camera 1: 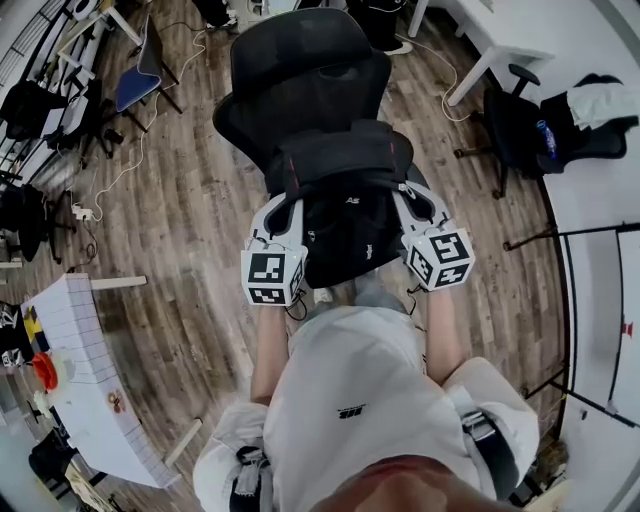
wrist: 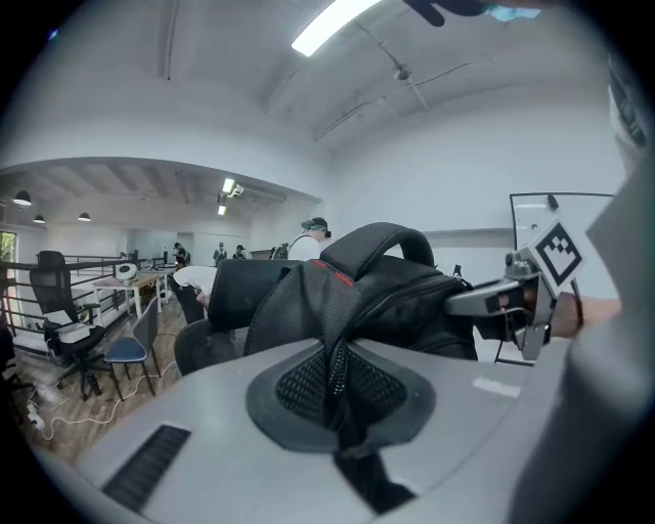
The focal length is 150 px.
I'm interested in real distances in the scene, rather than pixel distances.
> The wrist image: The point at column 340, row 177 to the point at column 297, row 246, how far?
roughly 1.73 m
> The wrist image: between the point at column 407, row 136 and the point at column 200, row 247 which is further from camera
the point at column 200, row 247
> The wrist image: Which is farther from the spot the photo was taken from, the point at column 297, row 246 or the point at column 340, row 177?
the point at column 340, row 177
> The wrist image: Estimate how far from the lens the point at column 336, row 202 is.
roughly 2.42 m
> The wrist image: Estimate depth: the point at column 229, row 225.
roughly 5.07 m
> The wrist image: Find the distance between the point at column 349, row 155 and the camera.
roughly 2.21 m
